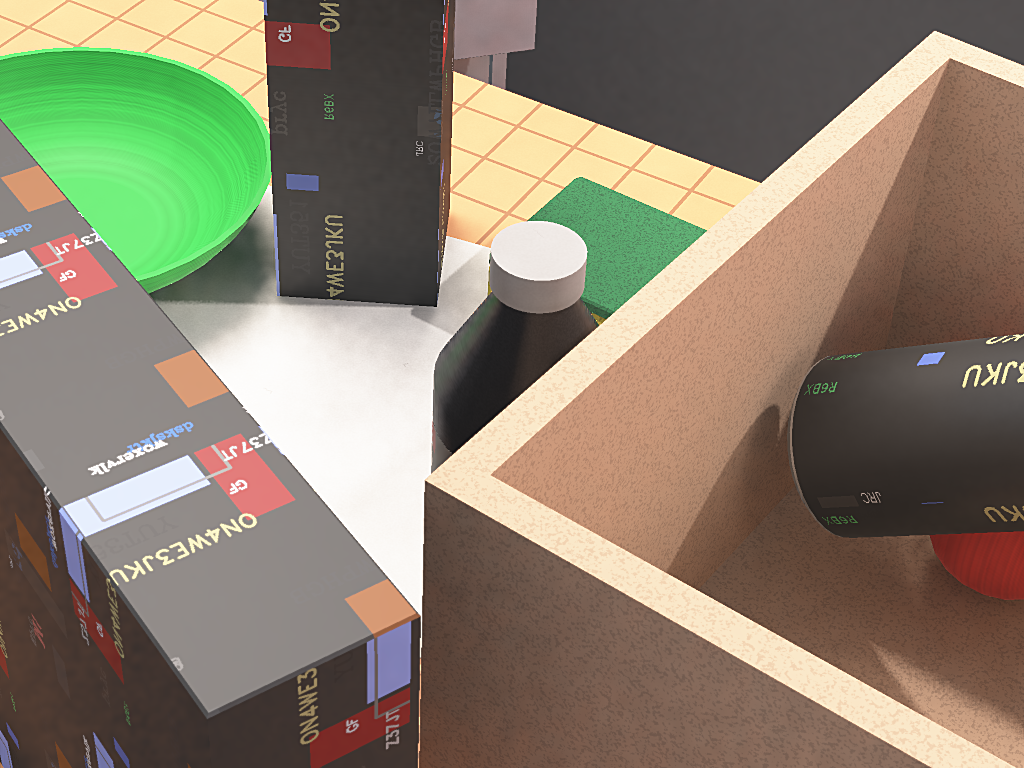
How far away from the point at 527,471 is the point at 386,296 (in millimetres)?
306

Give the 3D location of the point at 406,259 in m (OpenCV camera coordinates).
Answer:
(-0.045, -0.053, 0.851)

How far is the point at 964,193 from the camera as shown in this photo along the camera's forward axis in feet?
2.453

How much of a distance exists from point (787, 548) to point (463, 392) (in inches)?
7.31

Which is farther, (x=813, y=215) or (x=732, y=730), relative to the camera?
(x=813, y=215)

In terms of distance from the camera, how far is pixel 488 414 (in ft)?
2.080

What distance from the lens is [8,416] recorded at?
0.505 metres

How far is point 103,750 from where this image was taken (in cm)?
53.7

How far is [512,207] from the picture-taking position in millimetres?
926

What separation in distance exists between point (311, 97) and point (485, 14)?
0.998 meters

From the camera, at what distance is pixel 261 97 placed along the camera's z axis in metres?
0.983

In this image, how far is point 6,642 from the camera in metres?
0.595

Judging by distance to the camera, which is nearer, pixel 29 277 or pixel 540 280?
pixel 29 277

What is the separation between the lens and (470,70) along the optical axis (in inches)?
77.44

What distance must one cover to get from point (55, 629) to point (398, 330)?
13.49 inches

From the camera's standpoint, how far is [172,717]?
46.3 centimetres

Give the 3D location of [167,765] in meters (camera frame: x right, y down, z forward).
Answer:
(-0.083, 0.092, 0.483)

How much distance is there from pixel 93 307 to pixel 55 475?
0.210 feet

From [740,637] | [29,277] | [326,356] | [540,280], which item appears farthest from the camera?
[326,356]

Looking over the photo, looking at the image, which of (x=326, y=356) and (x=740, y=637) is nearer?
(x=740, y=637)

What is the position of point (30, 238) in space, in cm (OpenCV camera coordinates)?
(-13.4, -4.1, 55.9)

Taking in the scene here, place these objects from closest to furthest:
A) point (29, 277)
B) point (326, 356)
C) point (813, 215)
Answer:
point (29, 277) → point (813, 215) → point (326, 356)

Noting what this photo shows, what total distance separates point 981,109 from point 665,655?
292mm
